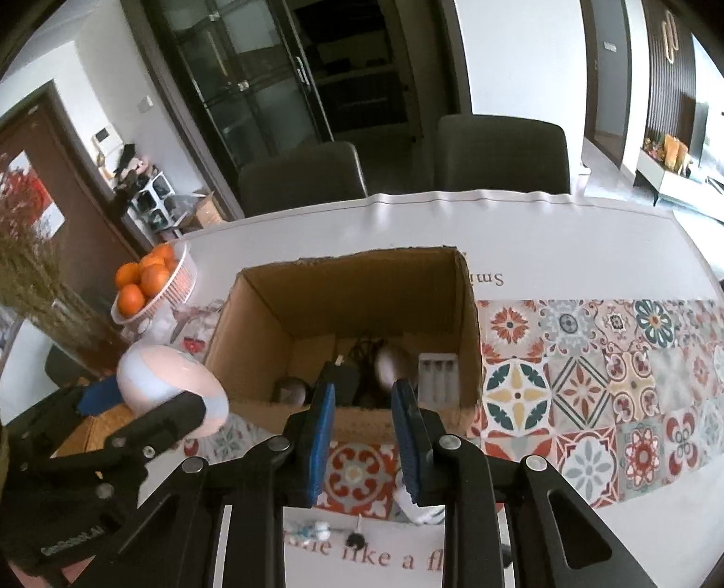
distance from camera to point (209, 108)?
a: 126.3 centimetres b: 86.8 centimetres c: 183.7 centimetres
a
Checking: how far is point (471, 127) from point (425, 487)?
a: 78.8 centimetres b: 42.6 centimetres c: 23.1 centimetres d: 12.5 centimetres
a
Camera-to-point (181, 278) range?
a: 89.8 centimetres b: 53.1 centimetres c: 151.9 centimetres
b
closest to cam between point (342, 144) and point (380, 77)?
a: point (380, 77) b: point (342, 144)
b
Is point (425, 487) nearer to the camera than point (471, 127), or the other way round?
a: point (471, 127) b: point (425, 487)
b
